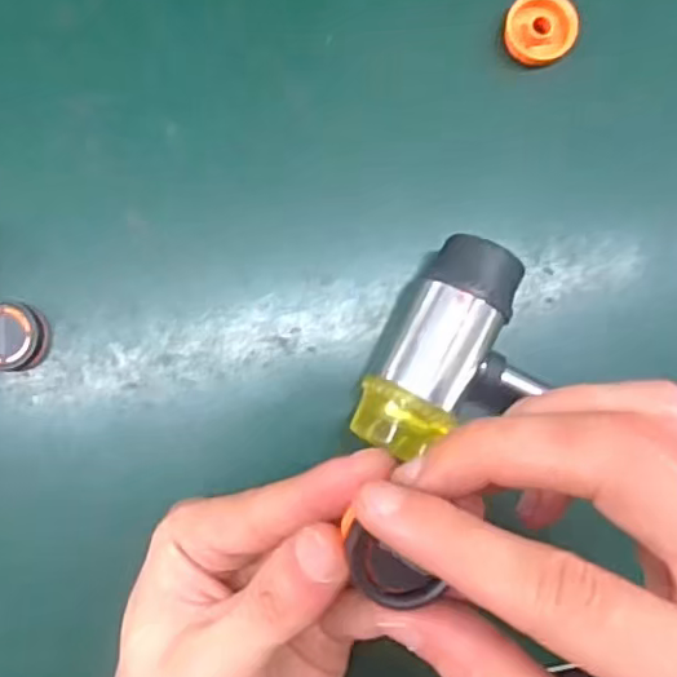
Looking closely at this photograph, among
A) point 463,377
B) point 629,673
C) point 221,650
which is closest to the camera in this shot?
point 629,673

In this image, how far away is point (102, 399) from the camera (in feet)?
0.888

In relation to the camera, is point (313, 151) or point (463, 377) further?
point (313, 151)

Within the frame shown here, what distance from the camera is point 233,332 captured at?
0.280 meters

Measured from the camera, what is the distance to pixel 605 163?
0.979 ft

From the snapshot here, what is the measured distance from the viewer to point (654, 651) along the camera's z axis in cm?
14.4

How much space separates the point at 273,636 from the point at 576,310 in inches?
6.72

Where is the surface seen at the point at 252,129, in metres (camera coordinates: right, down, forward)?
(-0.034, -0.080, 0.285)

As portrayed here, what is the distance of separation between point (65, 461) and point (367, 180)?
15.6 centimetres

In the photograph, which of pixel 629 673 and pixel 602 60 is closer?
pixel 629 673

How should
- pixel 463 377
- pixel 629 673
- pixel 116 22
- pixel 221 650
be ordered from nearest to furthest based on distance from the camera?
1. pixel 629 673
2. pixel 221 650
3. pixel 463 377
4. pixel 116 22

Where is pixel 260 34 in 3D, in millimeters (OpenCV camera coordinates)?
(-31, -117, 288)

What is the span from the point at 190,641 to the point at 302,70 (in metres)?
0.208

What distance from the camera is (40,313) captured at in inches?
10.53

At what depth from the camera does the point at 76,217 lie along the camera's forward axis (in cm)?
27.5

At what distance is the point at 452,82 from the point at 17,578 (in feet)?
0.824

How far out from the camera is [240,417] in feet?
0.918

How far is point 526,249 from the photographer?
29.1 centimetres

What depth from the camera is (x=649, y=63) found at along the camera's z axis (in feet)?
0.993

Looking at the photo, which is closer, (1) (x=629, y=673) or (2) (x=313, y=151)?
(1) (x=629, y=673)

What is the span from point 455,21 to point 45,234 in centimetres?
17.7

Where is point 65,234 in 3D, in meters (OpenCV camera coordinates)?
(-0.104, -0.039, 0.274)

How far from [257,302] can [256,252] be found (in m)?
0.019
